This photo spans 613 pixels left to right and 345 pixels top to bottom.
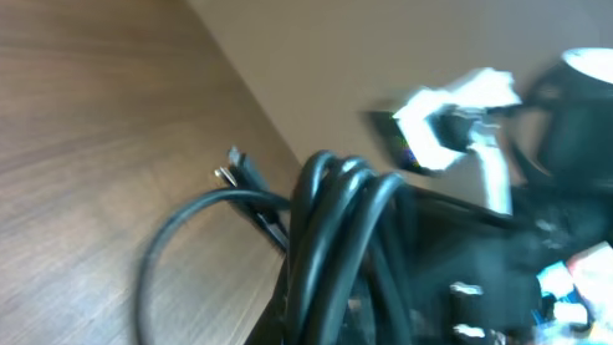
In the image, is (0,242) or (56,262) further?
(56,262)

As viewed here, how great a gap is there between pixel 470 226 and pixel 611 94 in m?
0.091

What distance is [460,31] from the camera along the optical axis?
80.6 cm

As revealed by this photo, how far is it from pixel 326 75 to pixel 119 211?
56.8 centimetres

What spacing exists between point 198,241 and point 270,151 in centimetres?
36.4

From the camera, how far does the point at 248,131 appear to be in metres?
0.800

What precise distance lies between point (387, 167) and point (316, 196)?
833mm

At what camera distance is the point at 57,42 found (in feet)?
1.567

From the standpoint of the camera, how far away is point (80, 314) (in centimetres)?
33.6

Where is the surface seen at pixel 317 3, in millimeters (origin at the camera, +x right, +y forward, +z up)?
(23, 839, 352)

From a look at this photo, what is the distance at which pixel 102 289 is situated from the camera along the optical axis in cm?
36.5

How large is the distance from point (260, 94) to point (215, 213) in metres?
0.419

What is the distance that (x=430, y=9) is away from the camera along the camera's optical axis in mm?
804

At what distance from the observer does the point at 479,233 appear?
175 mm

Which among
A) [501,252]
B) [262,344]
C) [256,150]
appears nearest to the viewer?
[262,344]

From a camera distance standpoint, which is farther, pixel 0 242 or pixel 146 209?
pixel 146 209

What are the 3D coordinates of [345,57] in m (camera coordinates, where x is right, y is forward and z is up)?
(0.082, 0.860, 0.244)

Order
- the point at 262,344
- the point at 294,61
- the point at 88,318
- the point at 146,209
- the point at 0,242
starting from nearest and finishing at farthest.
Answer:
the point at 262,344, the point at 0,242, the point at 88,318, the point at 146,209, the point at 294,61

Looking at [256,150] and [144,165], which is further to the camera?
[256,150]

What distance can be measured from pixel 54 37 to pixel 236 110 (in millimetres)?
372

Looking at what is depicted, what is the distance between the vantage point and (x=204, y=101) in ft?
2.339

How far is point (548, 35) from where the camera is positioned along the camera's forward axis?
0.780m

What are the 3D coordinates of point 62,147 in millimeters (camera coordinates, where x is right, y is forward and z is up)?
(-247, 408, 25)
